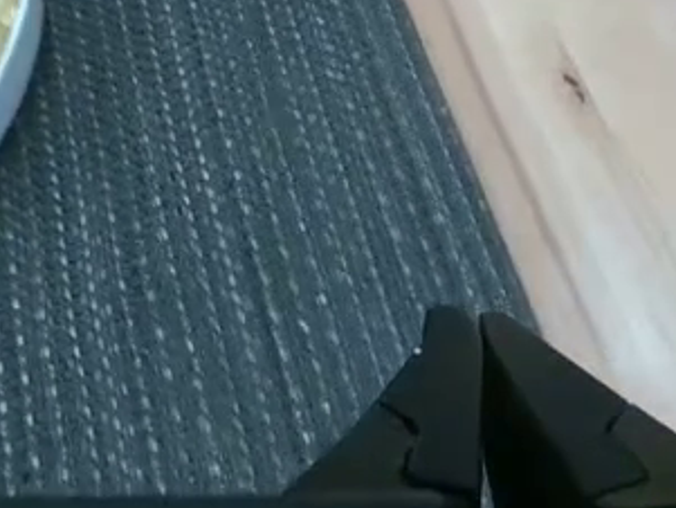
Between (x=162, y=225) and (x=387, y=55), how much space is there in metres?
0.079

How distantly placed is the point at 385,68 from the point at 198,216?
0.220ft

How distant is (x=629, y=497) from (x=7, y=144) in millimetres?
208

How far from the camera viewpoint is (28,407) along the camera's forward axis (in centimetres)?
19.0

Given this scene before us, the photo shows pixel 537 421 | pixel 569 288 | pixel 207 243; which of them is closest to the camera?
pixel 537 421

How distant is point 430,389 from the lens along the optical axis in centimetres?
7.9

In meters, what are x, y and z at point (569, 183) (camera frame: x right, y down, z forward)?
(0.061, -0.019, 0.187)

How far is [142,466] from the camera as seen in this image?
7.09 inches

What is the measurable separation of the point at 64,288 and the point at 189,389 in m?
0.046

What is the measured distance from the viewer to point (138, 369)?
189 millimetres

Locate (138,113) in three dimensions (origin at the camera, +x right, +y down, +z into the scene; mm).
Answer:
(-57, -41, 217)

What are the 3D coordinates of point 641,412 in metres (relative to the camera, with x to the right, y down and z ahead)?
(0.030, 0.016, 0.072)

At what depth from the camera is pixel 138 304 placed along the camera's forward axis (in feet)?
0.640

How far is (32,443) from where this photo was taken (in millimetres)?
187

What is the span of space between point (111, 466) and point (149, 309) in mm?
39

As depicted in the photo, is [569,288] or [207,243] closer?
[569,288]

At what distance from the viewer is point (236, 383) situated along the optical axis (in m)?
0.183

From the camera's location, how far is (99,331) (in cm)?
19.4

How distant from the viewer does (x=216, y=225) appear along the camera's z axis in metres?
0.199

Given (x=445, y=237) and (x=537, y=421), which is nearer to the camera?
(x=537, y=421)

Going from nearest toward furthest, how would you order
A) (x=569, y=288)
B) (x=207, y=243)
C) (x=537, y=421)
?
1. (x=537, y=421)
2. (x=569, y=288)
3. (x=207, y=243)

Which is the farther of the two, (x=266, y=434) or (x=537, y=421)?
(x=266, y=434)

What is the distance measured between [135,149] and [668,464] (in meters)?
0.180
